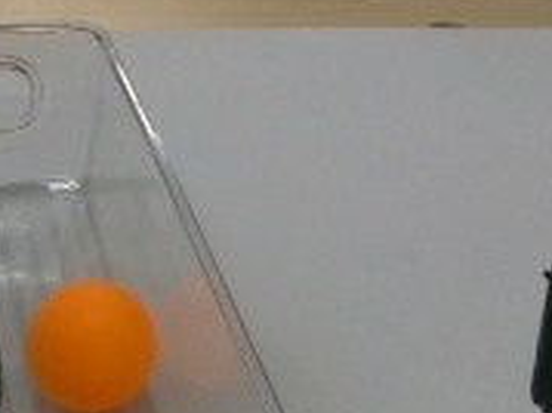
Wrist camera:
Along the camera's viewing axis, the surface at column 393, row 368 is 259 mm out.
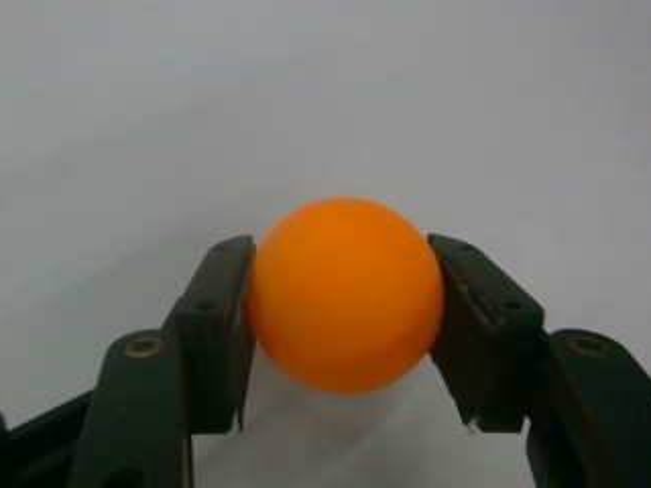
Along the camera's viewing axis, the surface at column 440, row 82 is 195 mm out.
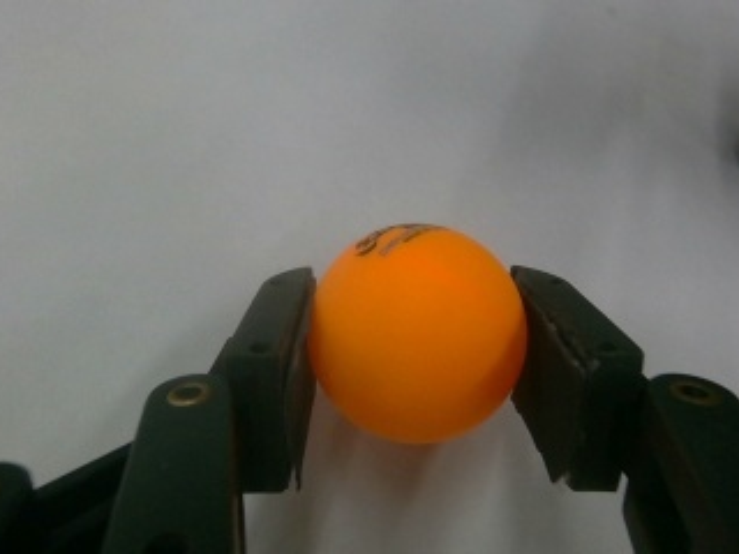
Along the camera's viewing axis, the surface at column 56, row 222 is 129 mm out.
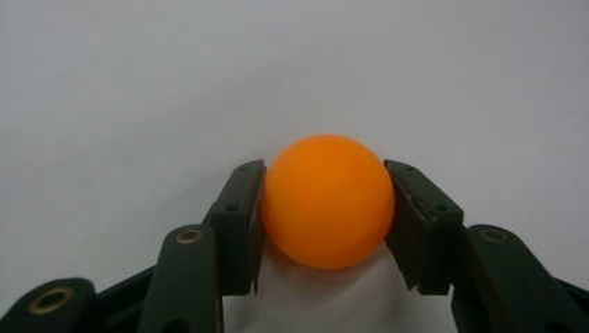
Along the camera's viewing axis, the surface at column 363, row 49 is 153 mm out.
